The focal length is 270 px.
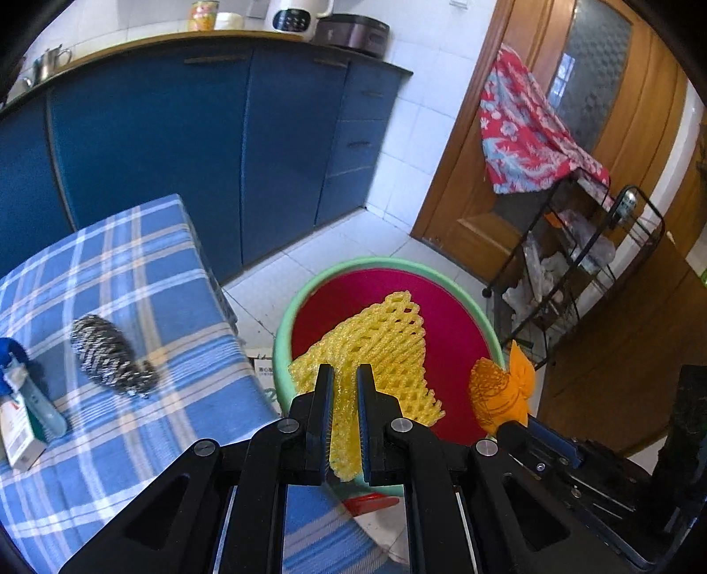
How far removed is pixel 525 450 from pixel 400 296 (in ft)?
0.383

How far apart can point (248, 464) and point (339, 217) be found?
1.311 m

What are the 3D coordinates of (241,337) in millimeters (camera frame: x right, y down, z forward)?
(-323, 110, 789)

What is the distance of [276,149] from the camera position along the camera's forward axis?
69.8cm

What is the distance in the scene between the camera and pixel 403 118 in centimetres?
101.2

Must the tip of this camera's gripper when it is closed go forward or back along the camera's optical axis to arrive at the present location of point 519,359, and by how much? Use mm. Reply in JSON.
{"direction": "forward", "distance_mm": 34}

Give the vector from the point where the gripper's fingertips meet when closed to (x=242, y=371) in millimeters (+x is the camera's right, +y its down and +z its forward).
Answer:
(-71, 13, 43)

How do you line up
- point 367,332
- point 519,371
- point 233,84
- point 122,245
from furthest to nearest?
1. point 233,84
2. point 122,245
3. point 519,371
4. point 367,332

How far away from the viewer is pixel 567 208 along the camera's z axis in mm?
776

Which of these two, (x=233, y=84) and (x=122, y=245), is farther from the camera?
(x=233, y=84)

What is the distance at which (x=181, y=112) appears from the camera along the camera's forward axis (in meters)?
0.392

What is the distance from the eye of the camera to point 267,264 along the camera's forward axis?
3.292ft

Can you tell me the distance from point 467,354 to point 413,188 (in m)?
1.086

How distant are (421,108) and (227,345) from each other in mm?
1224

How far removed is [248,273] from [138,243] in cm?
74.4

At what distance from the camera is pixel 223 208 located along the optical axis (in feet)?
2.237

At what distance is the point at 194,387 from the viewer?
15.6 centimetres

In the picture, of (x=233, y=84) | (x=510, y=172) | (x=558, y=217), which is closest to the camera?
(x=233, y=84)

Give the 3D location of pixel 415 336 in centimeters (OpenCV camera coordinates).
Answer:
(3.7, 1.9, 14.3)

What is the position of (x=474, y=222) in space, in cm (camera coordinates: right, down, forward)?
(57.6, -35.7, 110.8)

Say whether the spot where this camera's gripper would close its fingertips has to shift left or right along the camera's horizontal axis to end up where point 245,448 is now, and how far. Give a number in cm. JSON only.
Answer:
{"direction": "left", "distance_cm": 3.1}

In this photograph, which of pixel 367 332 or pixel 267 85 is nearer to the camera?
pixel 367 332

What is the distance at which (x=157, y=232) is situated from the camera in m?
0.243

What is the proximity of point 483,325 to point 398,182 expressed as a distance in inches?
43.84

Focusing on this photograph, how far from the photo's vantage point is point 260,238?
0.908 metres

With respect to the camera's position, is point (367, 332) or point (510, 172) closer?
point (367, 332)

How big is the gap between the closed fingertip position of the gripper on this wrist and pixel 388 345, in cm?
2.5
